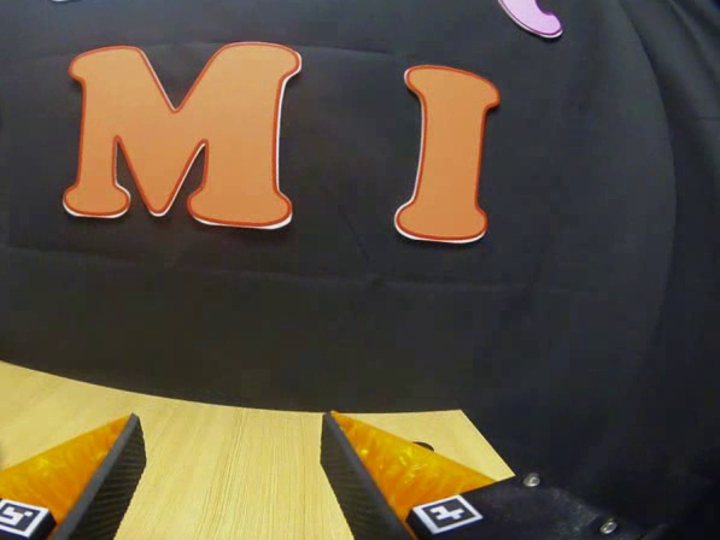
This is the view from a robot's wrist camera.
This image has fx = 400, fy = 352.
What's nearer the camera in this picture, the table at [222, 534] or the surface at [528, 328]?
Going with the table at [222, 534].
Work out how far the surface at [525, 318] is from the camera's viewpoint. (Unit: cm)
Its depth is about 68.3 cm.
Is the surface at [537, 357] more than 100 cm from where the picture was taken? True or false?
False.
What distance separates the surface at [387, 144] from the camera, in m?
Its depth is about 0.541 m.
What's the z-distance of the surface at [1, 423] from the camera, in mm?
It's about 371 mm away.
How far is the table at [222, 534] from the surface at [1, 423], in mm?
It comes to 419 mm.
